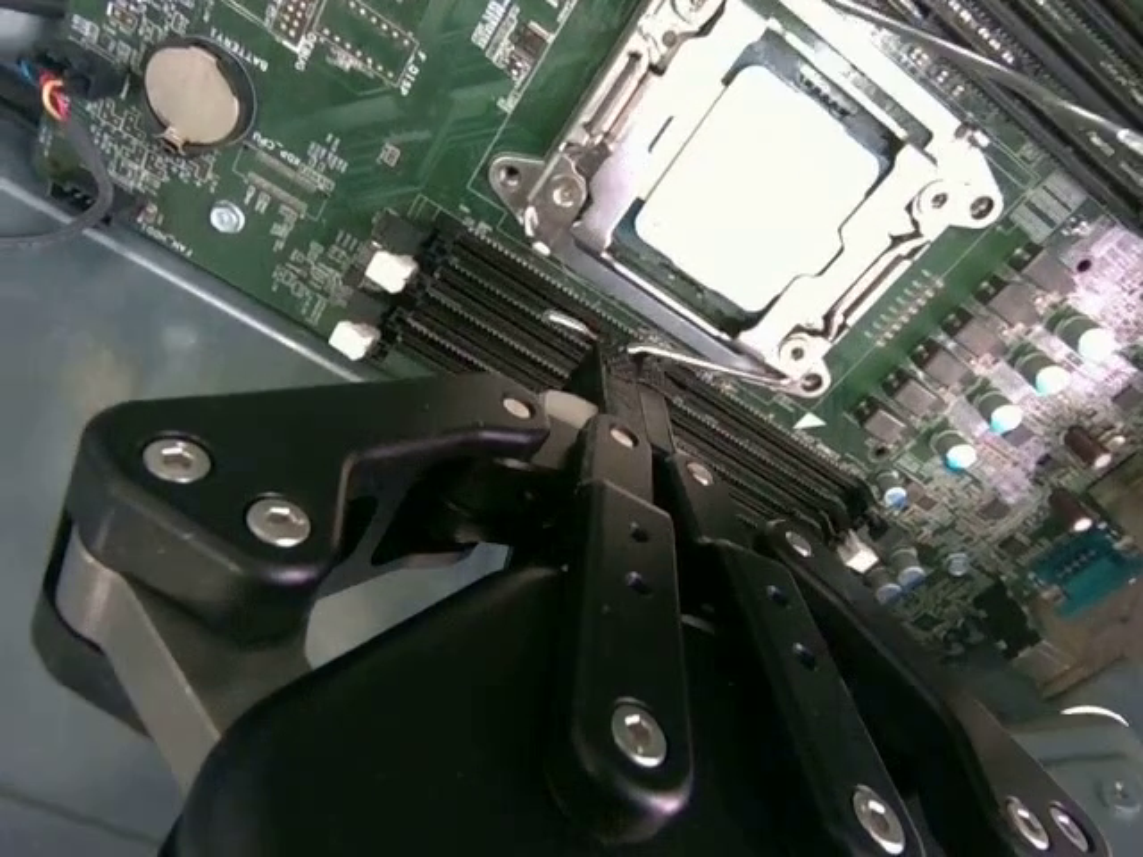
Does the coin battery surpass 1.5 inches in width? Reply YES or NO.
NO.
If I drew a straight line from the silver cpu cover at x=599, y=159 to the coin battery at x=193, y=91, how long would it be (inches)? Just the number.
3.5
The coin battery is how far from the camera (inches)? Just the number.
5.9
